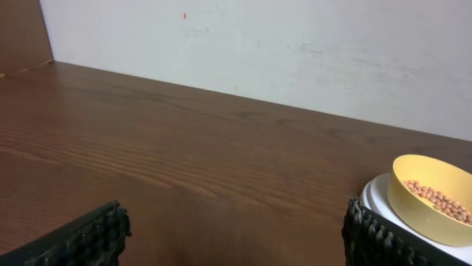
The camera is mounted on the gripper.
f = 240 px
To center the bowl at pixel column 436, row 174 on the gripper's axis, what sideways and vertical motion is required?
270 millimetres to the right / 119 millimetres down
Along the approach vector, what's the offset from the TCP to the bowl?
194 millimetres
